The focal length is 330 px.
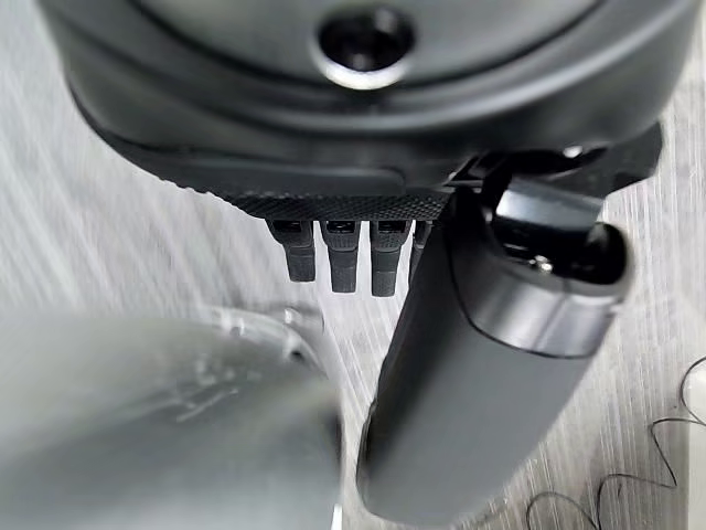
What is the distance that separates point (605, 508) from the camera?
101.7cm

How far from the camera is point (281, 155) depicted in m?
0.053

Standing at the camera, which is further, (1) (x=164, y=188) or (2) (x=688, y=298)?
(2) (x=688, y=298)

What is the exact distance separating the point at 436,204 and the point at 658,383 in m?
1.238

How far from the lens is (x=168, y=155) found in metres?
0.056

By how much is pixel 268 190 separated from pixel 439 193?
0.125 ft

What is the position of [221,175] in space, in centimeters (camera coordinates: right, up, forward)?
(-2.6, 1.9, 6.0)

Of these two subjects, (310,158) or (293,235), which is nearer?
(310,158)

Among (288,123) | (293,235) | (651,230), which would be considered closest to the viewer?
(288,123)

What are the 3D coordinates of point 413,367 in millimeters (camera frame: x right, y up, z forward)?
(9, -18, 70)

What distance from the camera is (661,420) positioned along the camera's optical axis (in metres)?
0.993

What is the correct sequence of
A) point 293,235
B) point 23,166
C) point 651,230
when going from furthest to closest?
point 651,230, point 23,166, point 293,235

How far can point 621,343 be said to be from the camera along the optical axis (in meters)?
0.875

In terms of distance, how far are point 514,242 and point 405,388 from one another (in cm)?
3.8

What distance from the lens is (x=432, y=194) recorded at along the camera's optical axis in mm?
79

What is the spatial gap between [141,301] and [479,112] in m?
0.609

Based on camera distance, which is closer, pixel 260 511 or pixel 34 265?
pixel 260 511

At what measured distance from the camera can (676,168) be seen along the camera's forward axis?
0.785 meters

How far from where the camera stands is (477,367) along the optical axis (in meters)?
0.060

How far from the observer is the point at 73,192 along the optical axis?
47.0 cm

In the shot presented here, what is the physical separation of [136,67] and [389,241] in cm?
9.8

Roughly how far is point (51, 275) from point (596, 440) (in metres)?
1.272

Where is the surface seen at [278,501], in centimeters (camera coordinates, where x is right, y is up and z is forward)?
(-4.7, -11.5, 17.3)
